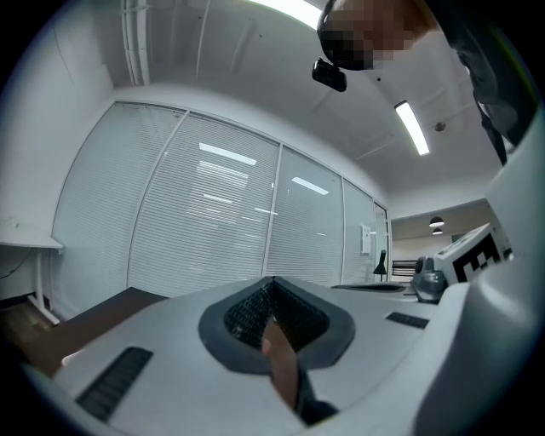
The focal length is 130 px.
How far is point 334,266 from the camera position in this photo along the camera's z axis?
4.622 ft

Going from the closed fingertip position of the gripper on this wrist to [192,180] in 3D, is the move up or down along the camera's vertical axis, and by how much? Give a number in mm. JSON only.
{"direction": "up", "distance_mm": 338}

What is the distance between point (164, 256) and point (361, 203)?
8.727ft

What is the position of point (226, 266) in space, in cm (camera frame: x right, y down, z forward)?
(-35.2, 39.4, 91.3)

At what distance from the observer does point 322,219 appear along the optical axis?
1.441 metres

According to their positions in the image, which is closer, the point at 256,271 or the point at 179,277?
the point at 179,277

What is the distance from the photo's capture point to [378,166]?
8.686 ft

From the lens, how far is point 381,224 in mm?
2325

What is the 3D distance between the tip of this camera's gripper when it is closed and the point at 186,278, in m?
0.992

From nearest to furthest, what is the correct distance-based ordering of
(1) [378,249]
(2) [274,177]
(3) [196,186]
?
(3) [196,186]
(2) [274,177]
(1) [378,249]

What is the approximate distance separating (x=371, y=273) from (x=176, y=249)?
2.778m

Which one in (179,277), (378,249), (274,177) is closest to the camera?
(179,277)

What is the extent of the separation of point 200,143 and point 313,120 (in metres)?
1.874

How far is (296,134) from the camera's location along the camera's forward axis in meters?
1.556

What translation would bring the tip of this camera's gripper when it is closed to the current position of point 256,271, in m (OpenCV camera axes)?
(-0.136, 0.408, 0.898)

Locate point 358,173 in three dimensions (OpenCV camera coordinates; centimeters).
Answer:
(164.8, -81.4, 213.9)

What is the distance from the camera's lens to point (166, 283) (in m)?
0.698

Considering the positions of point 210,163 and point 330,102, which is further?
point 330,102

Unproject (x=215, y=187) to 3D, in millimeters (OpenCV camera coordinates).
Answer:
(-460, -228, 989)

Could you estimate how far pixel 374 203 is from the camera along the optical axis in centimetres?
226.8

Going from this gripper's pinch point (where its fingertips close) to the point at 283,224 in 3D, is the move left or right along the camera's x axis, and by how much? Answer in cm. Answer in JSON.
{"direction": "right", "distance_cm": 9.4}

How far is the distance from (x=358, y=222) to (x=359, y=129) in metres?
1.899

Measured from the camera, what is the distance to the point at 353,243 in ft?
5.473

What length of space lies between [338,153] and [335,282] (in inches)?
78.48

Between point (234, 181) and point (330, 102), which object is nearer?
point (234, 181)

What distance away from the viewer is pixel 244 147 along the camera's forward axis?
46.13 inches

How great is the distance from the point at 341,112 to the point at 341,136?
477mm
